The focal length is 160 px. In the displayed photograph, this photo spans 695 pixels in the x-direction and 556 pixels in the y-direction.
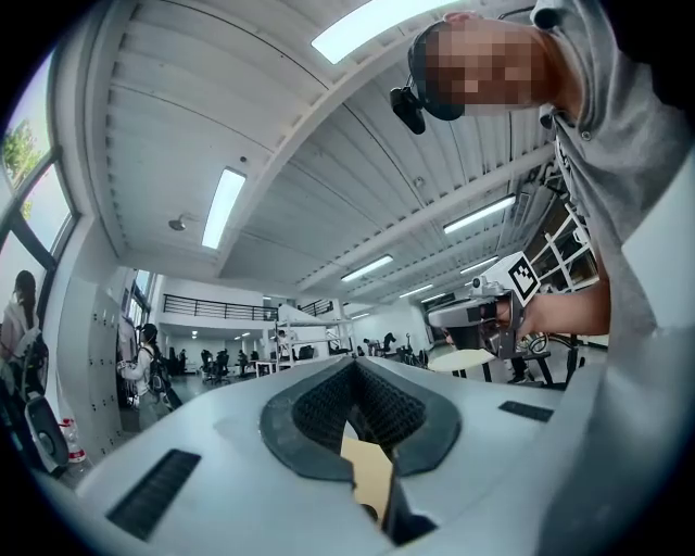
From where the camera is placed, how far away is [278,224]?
202.8 centimetres

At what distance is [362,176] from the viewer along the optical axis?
1.598 meters

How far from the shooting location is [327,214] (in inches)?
80.68

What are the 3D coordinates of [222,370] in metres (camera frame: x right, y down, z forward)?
(-4.010, 2.956, 3.924)

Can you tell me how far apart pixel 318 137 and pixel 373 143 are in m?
0.499

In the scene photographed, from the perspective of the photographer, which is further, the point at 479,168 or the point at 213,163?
the point at 479,168

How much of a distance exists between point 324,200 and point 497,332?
1.982m

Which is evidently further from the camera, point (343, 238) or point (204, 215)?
point (343, 238)

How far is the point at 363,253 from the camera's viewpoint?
281.4 cm

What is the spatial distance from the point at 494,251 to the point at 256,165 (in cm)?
544.3

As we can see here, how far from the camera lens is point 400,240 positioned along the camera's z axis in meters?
2.883

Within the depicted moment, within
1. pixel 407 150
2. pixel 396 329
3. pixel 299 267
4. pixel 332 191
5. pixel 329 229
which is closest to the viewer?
pixel 407 150

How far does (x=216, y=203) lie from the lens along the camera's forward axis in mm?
1129

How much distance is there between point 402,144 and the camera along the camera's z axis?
51.17 inches

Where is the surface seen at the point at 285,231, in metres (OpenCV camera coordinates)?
(-0.929, -0.634, 2.193)

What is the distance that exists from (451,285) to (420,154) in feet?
12.465

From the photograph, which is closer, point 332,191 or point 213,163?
point 213,163

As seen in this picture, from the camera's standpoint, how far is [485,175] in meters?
1.622

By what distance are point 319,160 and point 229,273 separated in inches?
104.45

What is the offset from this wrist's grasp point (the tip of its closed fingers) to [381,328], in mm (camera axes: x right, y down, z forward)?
(877, 1431, 4388)

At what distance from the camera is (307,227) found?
2200mm

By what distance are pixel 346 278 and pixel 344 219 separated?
135.7 cm

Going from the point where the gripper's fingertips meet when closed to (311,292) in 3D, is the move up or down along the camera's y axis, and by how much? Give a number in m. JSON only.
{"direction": "down", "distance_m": 0.347}

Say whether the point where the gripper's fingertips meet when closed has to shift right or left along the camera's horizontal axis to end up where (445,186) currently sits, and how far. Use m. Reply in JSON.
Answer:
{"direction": "right", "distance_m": 1.245}

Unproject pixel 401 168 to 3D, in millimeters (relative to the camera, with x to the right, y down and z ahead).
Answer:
(550, -1172, 1555)

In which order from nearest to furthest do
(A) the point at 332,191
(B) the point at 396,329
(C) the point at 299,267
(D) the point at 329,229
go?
(A) the point at 332,191
(D) the point at 329,229
(C) the point at 299,267
(B) the point at 396,329

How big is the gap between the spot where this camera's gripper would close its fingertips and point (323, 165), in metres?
1.751
